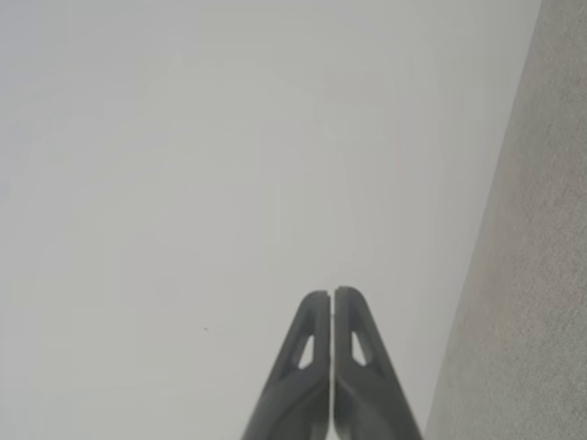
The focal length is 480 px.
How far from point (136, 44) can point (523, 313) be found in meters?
0.433

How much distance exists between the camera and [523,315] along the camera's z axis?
29.6 cm

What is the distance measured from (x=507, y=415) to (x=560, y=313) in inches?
4.21

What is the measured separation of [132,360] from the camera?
2.225 feet

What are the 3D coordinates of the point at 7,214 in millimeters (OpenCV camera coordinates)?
(-334, -6, 581)

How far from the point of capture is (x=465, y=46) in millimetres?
490

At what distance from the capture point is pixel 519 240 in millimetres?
313

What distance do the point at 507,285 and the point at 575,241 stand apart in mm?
101

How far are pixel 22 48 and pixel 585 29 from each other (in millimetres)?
500

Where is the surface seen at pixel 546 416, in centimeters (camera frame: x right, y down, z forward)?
(14.1, 11.0, 25.8)

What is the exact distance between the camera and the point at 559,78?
271mm

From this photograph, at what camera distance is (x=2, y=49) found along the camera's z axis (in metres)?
0.495

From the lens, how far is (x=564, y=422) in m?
0.239

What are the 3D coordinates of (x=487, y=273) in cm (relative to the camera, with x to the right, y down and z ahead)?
(15.5, 4.3, 37.5)

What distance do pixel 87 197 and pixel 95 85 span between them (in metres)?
0.132

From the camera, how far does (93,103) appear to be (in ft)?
1.714

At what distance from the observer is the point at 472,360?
0.402m

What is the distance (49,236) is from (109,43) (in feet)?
0.803
